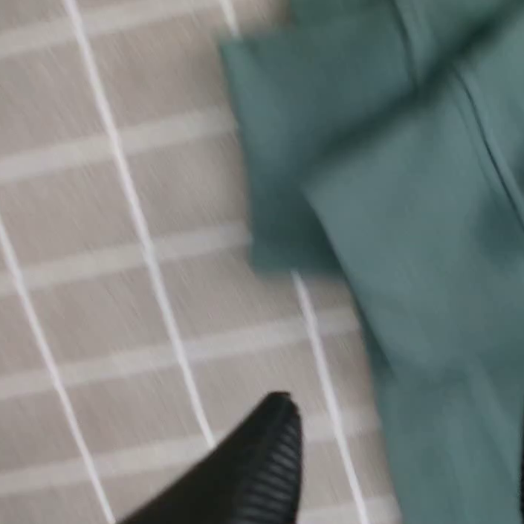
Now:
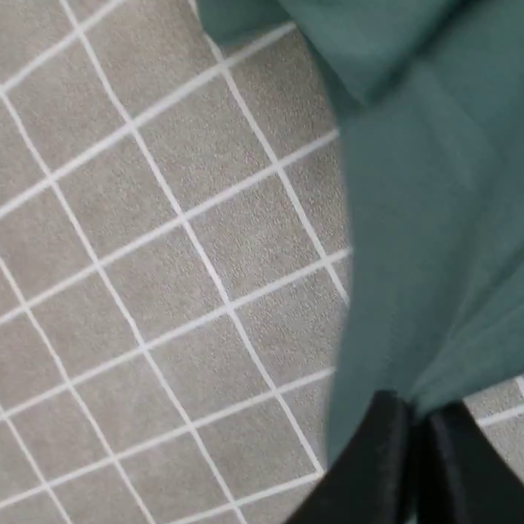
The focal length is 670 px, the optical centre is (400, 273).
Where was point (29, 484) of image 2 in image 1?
out of view
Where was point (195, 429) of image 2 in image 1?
out of view
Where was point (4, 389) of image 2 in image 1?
out of view
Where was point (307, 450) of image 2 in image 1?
out of view
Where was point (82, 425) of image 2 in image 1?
out of view
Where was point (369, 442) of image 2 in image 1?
on the gripper
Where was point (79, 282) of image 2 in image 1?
out of view
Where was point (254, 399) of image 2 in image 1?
out of view
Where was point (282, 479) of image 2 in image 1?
out of view
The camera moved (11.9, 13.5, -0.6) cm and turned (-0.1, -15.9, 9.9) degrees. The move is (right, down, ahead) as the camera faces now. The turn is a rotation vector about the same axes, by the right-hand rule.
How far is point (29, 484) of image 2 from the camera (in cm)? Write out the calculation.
Same point in image 1: out of view, so can't triangulate
Depth by eye ≈ 32.6 cm
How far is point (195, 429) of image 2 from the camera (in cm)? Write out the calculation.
Same point in image 1: out of view, so can't triangulate
Depth by eye ≈ 28.7 cm
